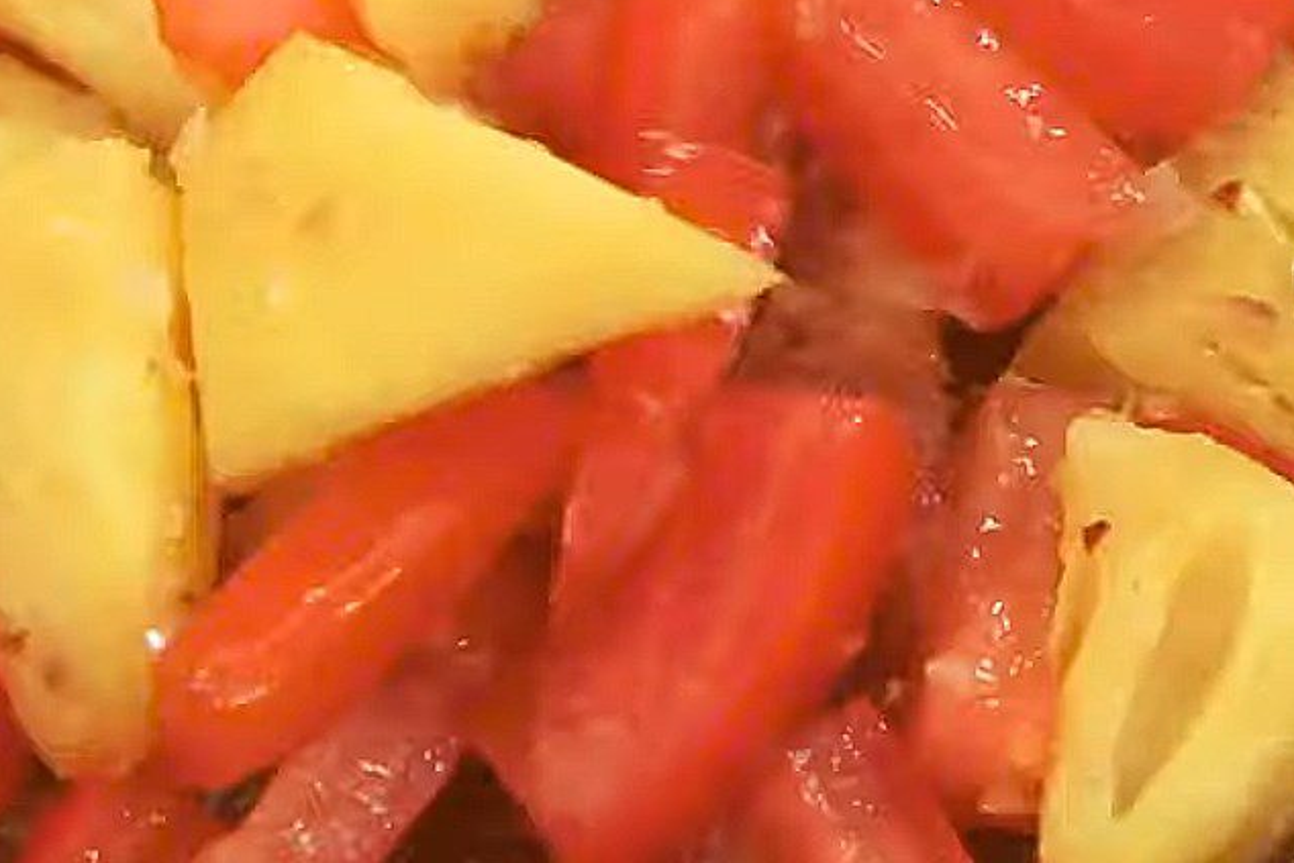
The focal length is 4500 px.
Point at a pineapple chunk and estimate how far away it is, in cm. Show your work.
Position in the image: (74, 445)
Opposite edges: (62, 139), (86, 770)
Apparent size = √((86 - 62)² + (770 - 139)²) = 631 px
Actual size ≈ 4.2 cm
Depth = focal length × actual size / apparent size = 4500 × 4.2 / 631 = 30.0 cm
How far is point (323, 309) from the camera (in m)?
0.296
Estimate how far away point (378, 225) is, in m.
0.296
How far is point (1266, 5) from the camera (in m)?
0.328
